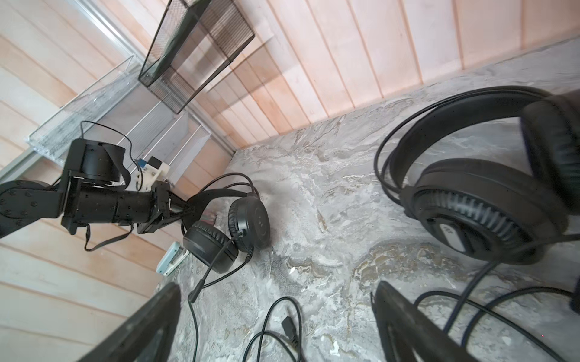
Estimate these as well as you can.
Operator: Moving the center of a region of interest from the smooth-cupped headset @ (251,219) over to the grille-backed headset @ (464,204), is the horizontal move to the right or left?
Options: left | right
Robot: right
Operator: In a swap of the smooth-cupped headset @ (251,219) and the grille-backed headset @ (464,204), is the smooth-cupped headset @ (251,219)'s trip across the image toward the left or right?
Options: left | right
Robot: right
